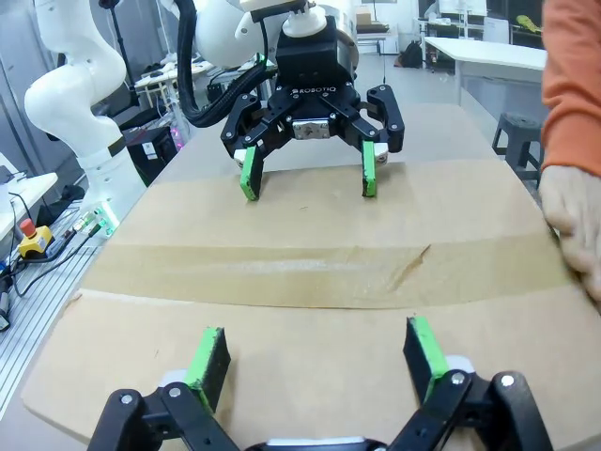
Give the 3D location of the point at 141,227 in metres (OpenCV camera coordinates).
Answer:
(-0.136, -0.005, 0.269)

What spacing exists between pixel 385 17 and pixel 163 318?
17.785ft

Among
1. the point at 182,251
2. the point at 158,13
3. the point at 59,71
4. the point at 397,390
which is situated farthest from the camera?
the point at 158,13

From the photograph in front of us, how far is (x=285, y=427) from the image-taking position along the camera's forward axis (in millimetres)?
132

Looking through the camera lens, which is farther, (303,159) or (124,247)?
(303,159)

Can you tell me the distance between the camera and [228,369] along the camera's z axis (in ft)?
0.52

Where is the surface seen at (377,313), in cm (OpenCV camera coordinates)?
(4.1, 4.2, 17.3)

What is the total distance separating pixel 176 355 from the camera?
0.16 metres

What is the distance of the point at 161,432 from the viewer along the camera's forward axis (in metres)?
0.09

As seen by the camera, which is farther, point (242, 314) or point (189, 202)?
point (189, 202)

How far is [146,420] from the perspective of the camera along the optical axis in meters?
0.09

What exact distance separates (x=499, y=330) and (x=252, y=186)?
0.20m

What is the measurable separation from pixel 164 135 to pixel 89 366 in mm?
2008

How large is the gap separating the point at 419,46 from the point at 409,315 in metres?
4.88

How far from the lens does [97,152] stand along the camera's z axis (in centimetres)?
57.7

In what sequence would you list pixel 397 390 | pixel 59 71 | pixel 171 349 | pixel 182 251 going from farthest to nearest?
pixel 59 71 → pixel 182 251 → pixel 171 349 → pixel 397 390

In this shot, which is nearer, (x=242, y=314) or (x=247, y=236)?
(x=242, y=314)

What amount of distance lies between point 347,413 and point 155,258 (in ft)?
0.57

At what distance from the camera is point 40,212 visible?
1.04 meters

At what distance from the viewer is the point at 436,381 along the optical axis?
0.316 ft

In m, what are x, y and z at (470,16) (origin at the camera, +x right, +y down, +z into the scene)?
(2.122, -2.707, 3.258)

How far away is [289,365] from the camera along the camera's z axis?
15.6 cm

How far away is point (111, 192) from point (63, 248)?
0.20 m
